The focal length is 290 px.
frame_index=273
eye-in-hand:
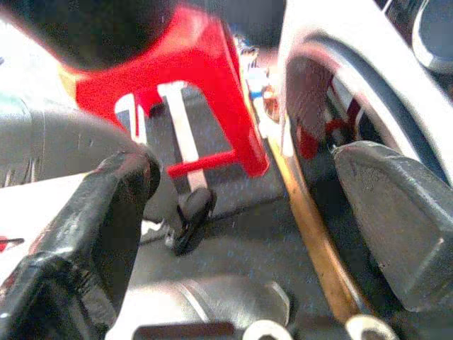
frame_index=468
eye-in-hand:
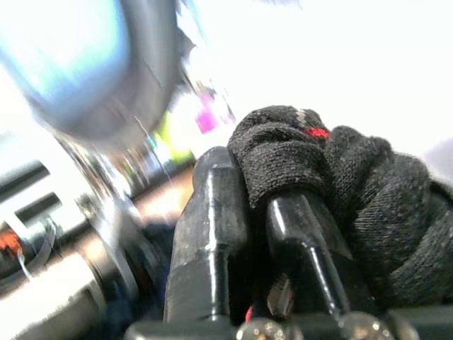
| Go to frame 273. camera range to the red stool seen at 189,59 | 41.4cm |
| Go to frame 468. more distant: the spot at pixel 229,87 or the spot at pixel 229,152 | The spot at pixel 229,87 |
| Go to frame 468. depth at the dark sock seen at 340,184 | 7.3cm |
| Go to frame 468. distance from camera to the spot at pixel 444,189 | 7.5cm |
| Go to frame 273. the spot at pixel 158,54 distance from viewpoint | 41.0cm |
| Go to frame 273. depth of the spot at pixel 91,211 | 6.2cm |
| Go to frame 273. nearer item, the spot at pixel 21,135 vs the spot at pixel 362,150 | The spot at pixel 362,150 |
